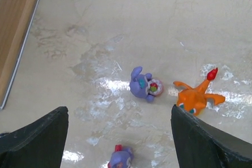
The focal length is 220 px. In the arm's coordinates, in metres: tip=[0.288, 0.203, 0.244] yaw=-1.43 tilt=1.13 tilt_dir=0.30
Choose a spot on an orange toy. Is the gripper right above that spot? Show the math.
Orange toy: at (195, 97)
Going straight down, the gripper lands at: (164, 125)
Error right in the image ≈ 0.050 m
Error up in the image ≈ 0.033 m
Image right, in the arm's axes = (cos(yaw), sin(yaw)) = (cos(-1.43), sin(-1.43)) = (0.140, -0.990)
Image up, in the arm's axes = (-sin(yaw), cos(yaw)) = (0.990, 0.140)
Move = error right · image right + error up · image up = 0.050 · (0.140, -0.990) + 0.033 · (0.990, 0.140) = (0.040, -0.045) m
New position = tip + move = (0.288, 0.203) + (0.040, -0.045) = (0.328, 0.158) m
Length of the move = √(0.040² + (-0.045)²) = 0.060 m
Lined up (within 0.02 m)? 0.060 ≥ 0.02, so no
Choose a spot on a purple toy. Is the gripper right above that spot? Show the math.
Purple toy: at (120, 160)
Going straight down, the gripper lands at: (164, 125)
Error right in the image ≈ -0.048 m
Error up in the image ≈ -0.048 m
Image right, in the arm's axes = (cos(yaw), sin(yaw)) = (cos(-1.43), sin(-1.43)) = (0.140, -0.990)
Image up, in the arm's axes = (-sin(yaw), cos(yaw)) = (0.990, 0.140)
Move = error right · image right + error up · image up = -0.048 · (0.140, -0.990) + (-0.048) · (0.990, 0.140) = (-0.054, 0.041) m
New position = tip + move = (0.288, 0.203) + (-0.054, 0.041) = (0.234, 0.244) m
Length of the move = √((-0.054)² + 0.041²) = 0.068 m
Lined up (within 0.02 m)? 0.068 ≥ 0.02, so no
